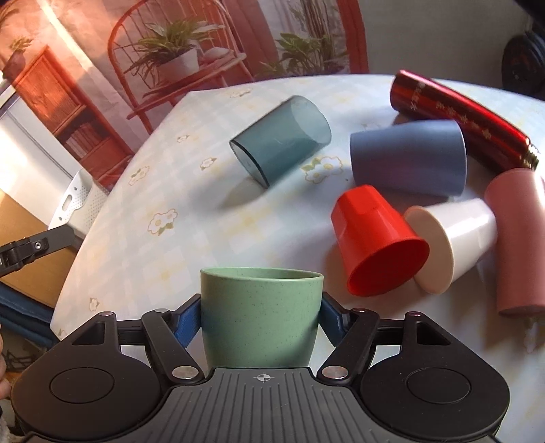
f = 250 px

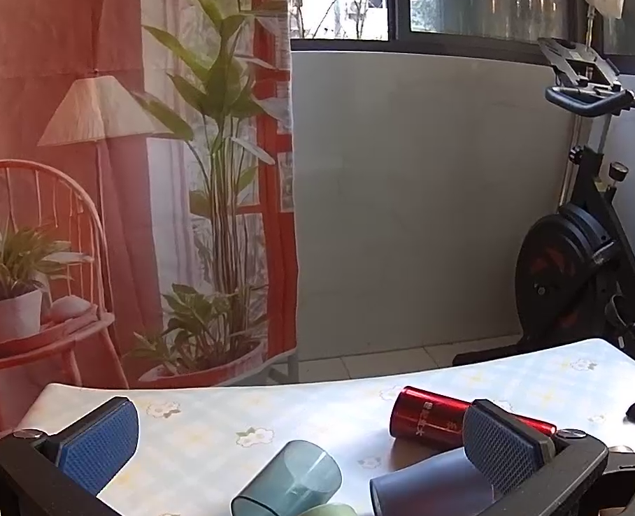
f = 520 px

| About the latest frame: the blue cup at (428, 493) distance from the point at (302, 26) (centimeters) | 150.1 |
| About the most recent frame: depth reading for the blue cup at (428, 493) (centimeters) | 40.7 |
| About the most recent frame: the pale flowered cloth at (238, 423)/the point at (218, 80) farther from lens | point at (218, 80) |
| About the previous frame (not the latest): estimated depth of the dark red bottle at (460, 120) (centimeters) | 20.5 |
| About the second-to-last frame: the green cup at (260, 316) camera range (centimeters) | 9.7 |
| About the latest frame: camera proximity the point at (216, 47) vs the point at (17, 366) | point at (17, 366) |
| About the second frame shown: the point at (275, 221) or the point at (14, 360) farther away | point at (275, 221) |
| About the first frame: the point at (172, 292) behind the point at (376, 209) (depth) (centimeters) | 8.0 |
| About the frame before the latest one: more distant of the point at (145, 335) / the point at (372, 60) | point at (372, 60) |
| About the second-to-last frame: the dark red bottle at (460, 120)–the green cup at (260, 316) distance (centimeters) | 30.2 |
